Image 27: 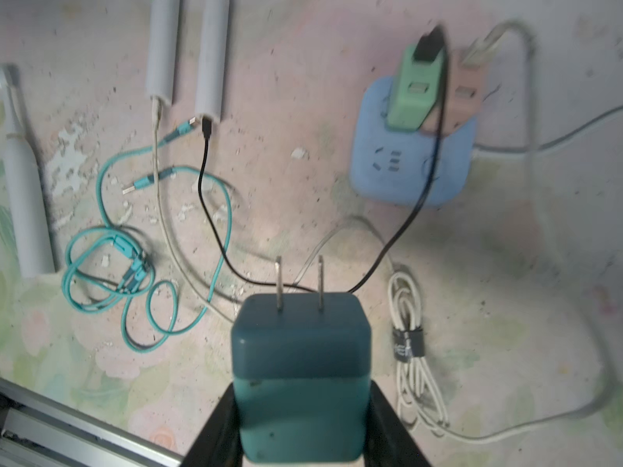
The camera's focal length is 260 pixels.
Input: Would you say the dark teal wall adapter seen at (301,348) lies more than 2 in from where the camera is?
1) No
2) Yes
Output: 2)
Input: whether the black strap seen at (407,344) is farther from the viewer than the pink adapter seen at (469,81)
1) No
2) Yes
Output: 2)
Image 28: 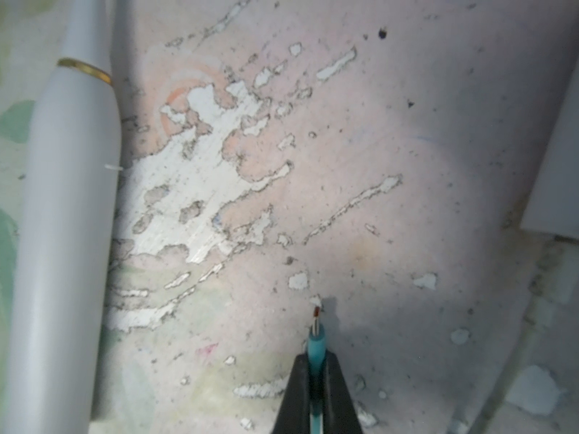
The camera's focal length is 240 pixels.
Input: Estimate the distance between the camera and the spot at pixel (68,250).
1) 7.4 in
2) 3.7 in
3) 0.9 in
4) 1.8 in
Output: 2)
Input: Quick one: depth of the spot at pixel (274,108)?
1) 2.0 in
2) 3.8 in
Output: 2)
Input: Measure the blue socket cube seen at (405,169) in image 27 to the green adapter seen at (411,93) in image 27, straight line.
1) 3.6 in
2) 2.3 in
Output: 2)
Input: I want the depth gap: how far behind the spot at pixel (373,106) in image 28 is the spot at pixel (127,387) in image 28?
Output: 0.8 in
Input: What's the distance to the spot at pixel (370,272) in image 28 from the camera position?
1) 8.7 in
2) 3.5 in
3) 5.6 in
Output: 2)
